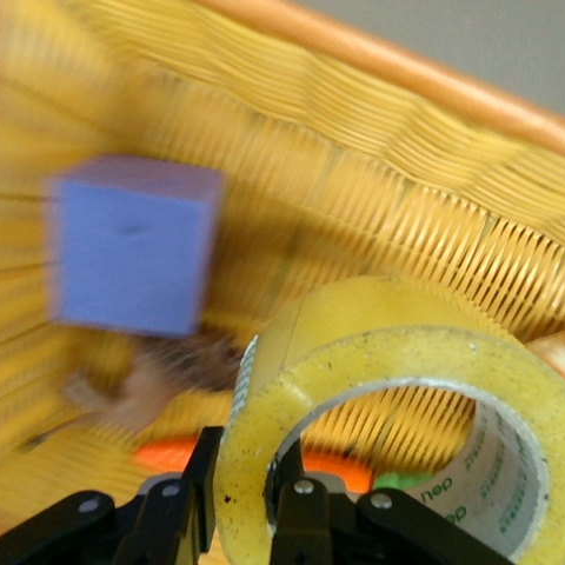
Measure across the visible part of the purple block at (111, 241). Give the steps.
Actual span ≈ 6.2 cm
Edges: (53, 232), (209, 256)
Span in pixels = √((209 - 53)² + (256 - 232)²) = 158 px
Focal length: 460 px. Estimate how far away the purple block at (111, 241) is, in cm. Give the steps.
Depth = focal length × actual span / span in pixels = 460 × 6.2 / 158 = 18.1 cm
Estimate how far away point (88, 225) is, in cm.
18.0
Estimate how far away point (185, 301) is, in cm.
19.5
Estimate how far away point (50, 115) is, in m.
0.195
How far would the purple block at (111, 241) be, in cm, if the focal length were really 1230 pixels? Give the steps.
Depth = focal length × actual span / span in pixels = 1230 × 6.2 / 158 = 48.3 cm
